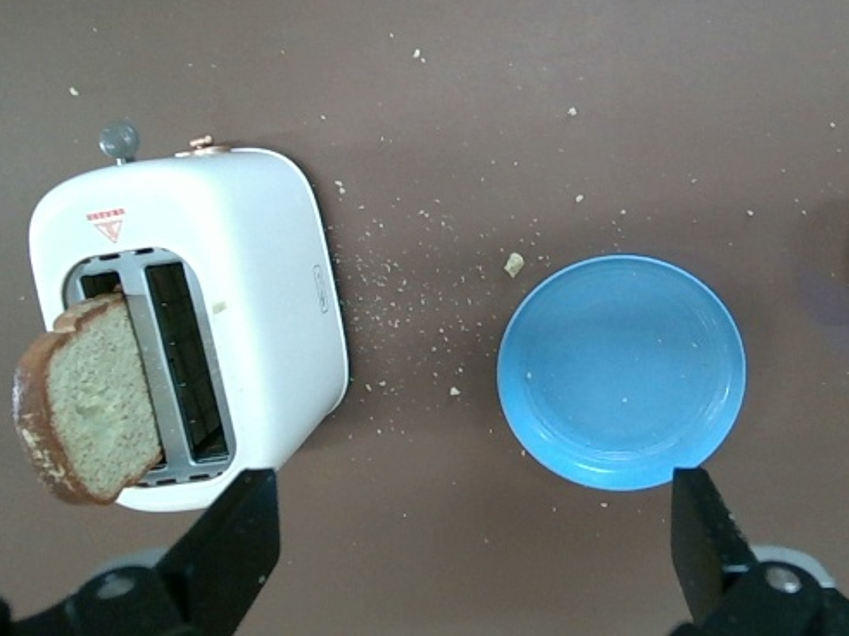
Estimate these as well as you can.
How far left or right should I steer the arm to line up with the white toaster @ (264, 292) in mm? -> left: 153
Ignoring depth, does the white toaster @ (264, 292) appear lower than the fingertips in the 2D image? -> no
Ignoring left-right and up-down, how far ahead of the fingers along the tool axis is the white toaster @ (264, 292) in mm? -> 261
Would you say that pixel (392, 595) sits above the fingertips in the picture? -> no
